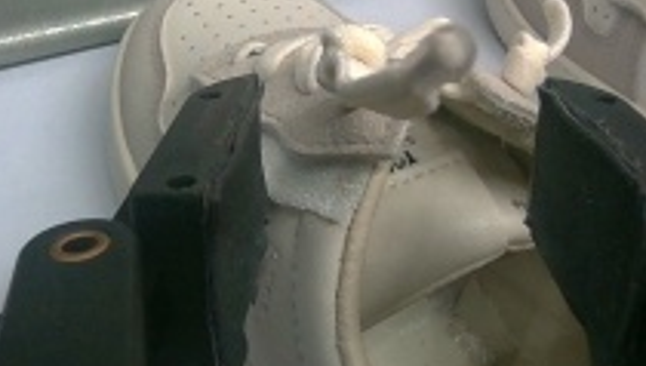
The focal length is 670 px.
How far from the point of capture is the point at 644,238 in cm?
7.2

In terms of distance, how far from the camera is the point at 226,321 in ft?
0.258

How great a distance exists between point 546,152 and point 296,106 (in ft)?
0.124

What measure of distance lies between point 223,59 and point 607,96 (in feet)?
0.296

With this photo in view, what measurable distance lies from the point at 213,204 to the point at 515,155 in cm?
6.8

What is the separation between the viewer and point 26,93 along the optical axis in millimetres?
178

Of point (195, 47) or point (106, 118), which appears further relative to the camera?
point (106, 118)

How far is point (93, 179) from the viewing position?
6.56 inches

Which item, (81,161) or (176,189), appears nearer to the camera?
(176,189)

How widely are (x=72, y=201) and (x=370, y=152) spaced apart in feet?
0.306

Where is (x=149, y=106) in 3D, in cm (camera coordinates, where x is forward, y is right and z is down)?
(15.3, -4.0, -1.8)

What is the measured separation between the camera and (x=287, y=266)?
96 mm

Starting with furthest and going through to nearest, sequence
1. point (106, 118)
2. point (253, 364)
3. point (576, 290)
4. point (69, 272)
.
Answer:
point (106, 118)
point (253, 364)
point (576, 290)
point (69, 272)

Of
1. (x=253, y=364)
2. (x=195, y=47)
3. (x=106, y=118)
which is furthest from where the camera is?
(x=106, y=118)

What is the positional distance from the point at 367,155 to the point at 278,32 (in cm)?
7.2

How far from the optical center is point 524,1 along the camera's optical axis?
0.724 feet

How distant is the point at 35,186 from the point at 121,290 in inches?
4.40

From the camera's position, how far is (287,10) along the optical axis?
16.8 centimetres

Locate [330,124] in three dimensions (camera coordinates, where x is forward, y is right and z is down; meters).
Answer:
(0.100, 0.001, -0.009)

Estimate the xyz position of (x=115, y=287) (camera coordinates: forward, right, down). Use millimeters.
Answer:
(63, -19, 9)

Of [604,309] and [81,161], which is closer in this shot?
[604,309]

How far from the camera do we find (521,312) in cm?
13.1

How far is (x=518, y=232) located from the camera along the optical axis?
0.379 feet
